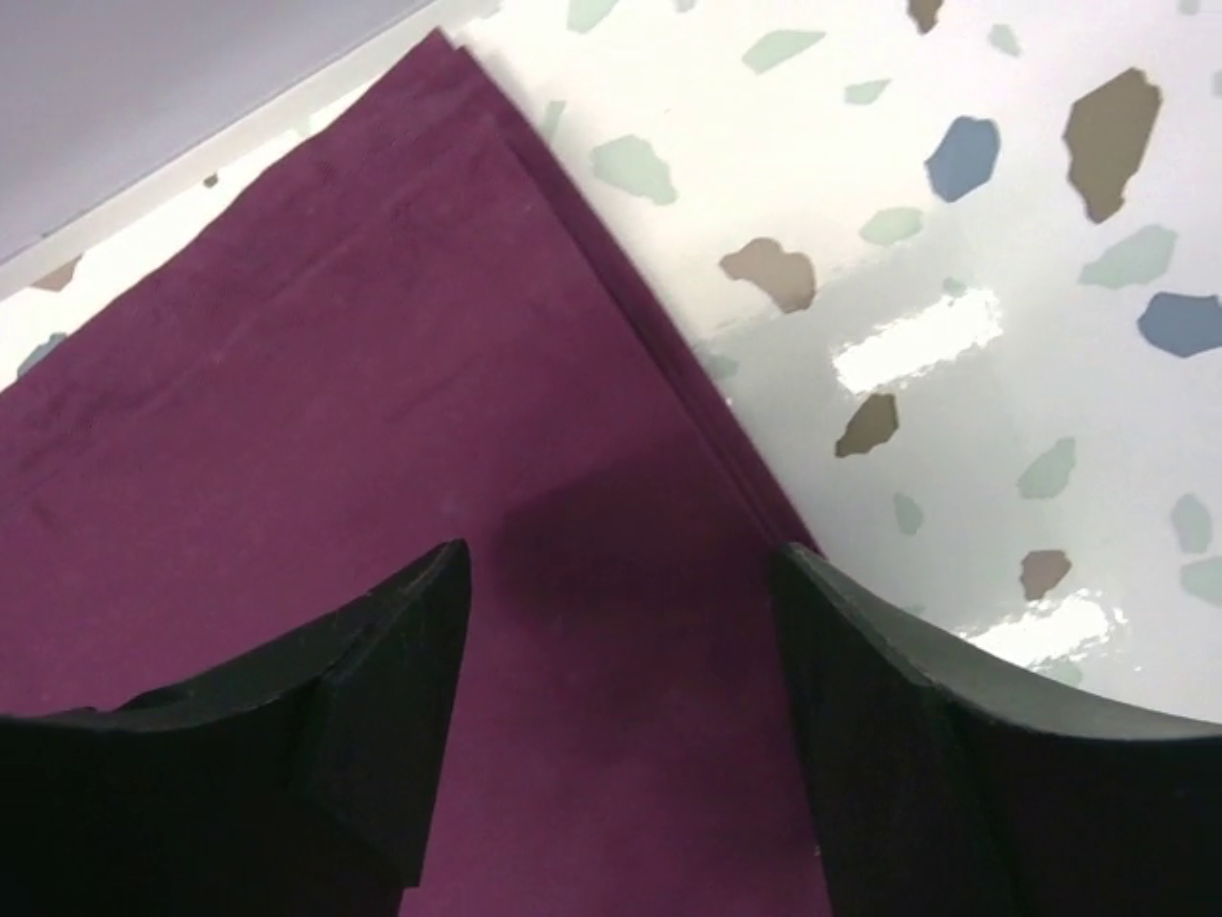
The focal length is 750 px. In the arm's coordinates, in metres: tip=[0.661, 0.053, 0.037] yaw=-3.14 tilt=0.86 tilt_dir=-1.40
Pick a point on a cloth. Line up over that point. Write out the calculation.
Cloth: pixel (405, 354)
Where the gripper would land: (628, 554)
Error right in the image ≈ -0.048 m
Error up in the image ≈ 0.043 m
Image right, in the arm's axes = (cos(yaw), sin(yaw)) = (cos(-3.14), sin(-3.14)) = (-1.000, -0.002)
Image up, in the arm's axes = (-sin(yaw), cos(yaw)) = (0.002, -1.000)
Move = error right × image right + error up × image up = -0.048 × (-1.000, -0.002) + 0.043 × (0.002, -1.000) = (0.048, -0.043) m
Target = tip + move = (0.661, 0.053) + (0.048, -0.043) = (0.709, 0.010) m
Distance to move = √(0.048² + (-0.043)²) = 0.064 m
Already lined up (within 0.02 m)? 0.064 ≥ 0.02, so no
